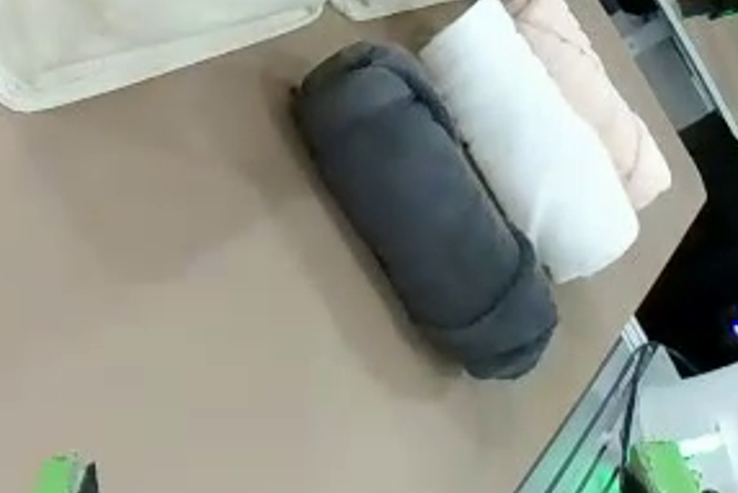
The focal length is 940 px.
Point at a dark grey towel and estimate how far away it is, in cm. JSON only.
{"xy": [370, 117], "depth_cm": 50.8}
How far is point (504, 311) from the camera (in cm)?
50.7
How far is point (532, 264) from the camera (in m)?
0.528
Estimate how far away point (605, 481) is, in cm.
90.9
